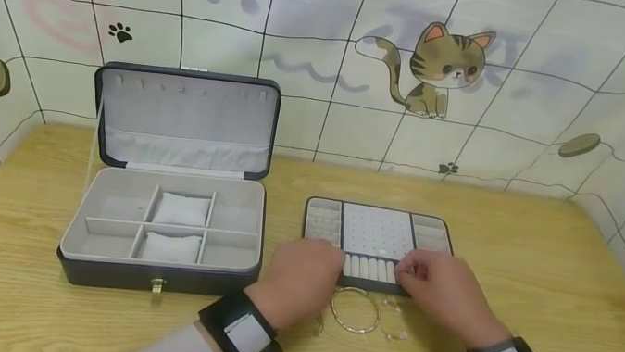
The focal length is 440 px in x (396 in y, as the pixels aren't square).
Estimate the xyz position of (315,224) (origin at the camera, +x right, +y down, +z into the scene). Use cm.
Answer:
(0.3, 7.8, 64.9)

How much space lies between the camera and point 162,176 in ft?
2.058

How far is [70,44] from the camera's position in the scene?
1.991ft

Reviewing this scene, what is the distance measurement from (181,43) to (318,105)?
0.760 ft

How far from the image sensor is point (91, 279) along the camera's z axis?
20.81 inches

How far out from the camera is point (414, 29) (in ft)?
1.934

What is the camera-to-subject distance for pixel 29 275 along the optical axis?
53.5cm

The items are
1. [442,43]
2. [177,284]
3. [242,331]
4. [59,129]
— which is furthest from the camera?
[59,129]

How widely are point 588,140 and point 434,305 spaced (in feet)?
1.410

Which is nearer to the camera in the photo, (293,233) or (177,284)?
(177,284)

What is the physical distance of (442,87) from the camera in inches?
25.94

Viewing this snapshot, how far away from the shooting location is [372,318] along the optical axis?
58.6cm

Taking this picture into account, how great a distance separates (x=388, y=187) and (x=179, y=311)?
1.305 feet

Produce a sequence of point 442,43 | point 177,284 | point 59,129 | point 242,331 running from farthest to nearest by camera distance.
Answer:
point 59,129, point 442,43, point 177,284, point 242,331

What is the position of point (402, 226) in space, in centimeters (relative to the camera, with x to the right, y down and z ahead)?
(13.4, 8.4, 67.8)

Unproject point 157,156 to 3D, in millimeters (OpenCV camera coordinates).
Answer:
(-222, -31, 617)

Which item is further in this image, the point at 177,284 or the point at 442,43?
the point at 442,43

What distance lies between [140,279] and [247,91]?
29.2 cm

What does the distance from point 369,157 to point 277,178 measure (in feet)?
0.545

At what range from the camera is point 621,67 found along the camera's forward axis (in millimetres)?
593

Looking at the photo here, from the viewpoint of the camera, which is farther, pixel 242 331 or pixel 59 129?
pixel 59 129

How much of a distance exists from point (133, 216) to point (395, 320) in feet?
1.278

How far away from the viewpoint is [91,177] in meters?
0.572
